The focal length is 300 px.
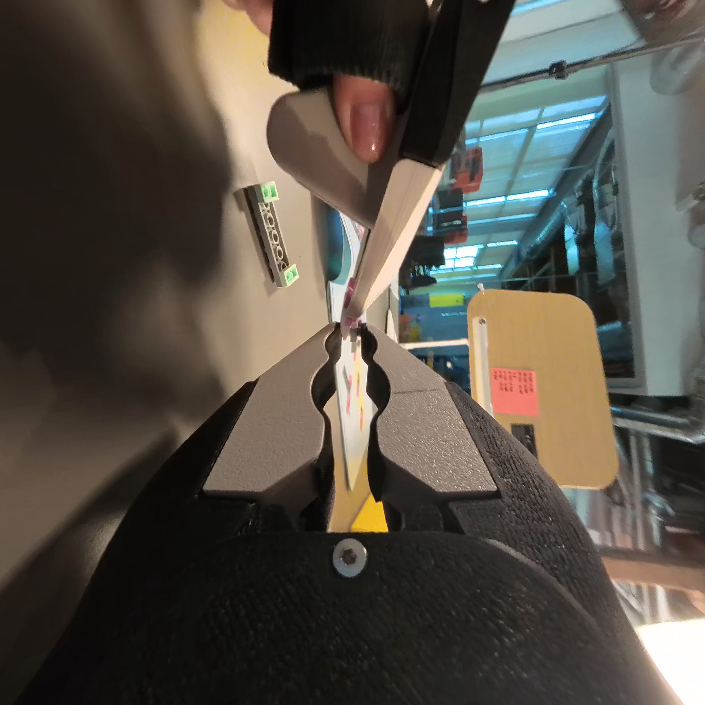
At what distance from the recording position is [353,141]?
9.5 cm

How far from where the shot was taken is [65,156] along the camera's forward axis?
6.9 cm

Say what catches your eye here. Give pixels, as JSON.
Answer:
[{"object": "pink brick", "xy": [350, 292]}]

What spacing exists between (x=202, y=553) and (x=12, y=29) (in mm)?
111

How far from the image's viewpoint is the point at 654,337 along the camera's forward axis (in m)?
2.37

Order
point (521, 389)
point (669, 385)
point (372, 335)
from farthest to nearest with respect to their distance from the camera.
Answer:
point (669, 385) > point (521, 389) > point (372, 335)

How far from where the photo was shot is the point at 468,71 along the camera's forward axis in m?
0.08

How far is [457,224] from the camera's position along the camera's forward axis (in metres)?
4.87

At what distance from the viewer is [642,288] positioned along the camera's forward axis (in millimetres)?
2418

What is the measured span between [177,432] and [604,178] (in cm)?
467.8

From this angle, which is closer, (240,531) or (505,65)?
(240,531)

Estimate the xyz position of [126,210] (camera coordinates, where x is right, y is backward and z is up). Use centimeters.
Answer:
(-6.3, -8.3, 4.0)

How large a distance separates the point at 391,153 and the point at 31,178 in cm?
9.3

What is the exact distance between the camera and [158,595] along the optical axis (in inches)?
1.81

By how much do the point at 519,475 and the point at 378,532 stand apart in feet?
0.12

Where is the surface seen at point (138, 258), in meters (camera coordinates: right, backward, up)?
(-0.062, -0.086, 0.027)

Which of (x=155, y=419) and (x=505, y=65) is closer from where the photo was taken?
(x=155, y=419)

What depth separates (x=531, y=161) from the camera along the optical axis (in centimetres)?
432.5
